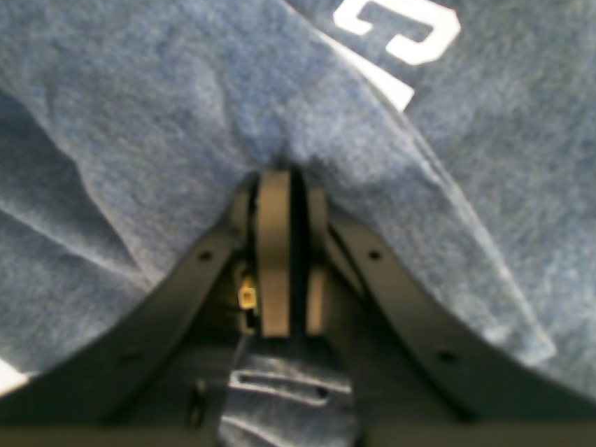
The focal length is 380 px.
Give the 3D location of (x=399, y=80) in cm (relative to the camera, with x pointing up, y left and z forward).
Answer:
(4.5, -3.2, 12.0)

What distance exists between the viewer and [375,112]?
0.11 meters

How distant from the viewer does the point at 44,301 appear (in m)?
0.13

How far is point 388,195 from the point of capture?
0.357ft

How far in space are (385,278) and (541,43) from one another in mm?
94

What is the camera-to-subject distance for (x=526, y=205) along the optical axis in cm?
11.2

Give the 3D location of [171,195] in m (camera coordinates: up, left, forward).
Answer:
(0.009, 0.040, 0.119)

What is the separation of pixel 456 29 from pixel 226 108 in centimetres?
7.7

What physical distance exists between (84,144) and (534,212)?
0.457 feet

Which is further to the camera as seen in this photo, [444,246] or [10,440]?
[444,246]

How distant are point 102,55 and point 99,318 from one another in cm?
8.7

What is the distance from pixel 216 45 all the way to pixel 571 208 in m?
0.12

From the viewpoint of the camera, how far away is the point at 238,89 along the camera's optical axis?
11.7cm

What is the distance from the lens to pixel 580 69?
0.384 ft

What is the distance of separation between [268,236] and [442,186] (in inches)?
1.96

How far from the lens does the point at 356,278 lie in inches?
3.19

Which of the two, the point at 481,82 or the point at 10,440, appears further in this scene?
the point at 481,82

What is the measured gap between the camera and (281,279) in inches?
3.82

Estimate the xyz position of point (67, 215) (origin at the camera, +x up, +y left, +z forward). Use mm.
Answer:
(3, 78, 128)

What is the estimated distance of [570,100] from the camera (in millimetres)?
115
